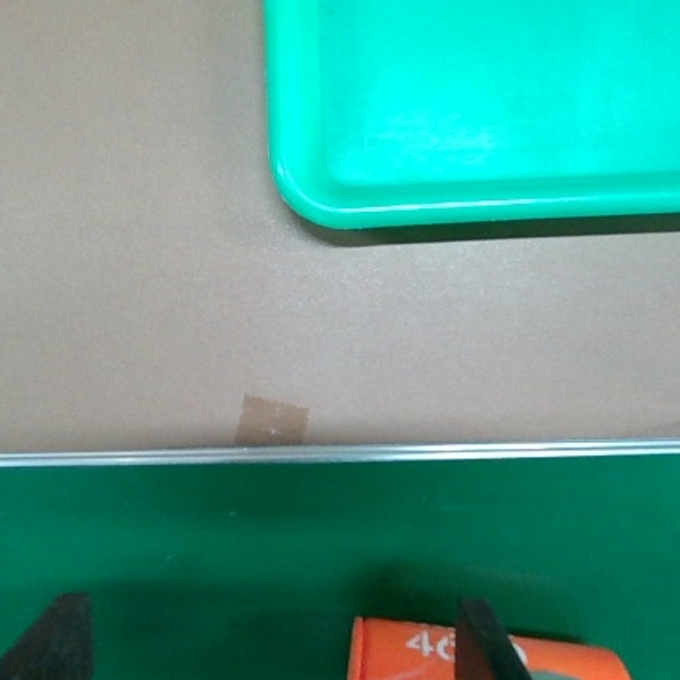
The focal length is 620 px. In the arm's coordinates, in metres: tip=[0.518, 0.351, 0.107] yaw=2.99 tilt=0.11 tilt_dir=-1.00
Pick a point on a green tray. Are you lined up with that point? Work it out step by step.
Green tray: at (420, 111)
Where the gripper would land: (295, 563)
Gap right in the picture ≈ 0.048 m
Gap up in the picture ≈ 0.173 m
Picture right, in the arm's axes = (cos(yaw), sin(yaw)) = (cos(2.99), sin(2.99)) = (-0.989, 0.151)
Picture up, in the arm's axes = (-sin(yaw), cos(yaw)) = (-0.151, -0.989)
Move = gap right × picture right + gap up × picture up = 0.048 × (-0.989, 0.151) + 0.173 × (-0.151, -0.989) = (-0.074, -0.164) m
Target = tip + move = (0.518, 0.351) + (-0.074, -0.164) = (0.444, 0.187) m
Distance to move = √((-0.074)² + (-0.164)²) = 0.180 m
Lined up (within 0.02 m)? 0.180 ≥ 0.02, so no
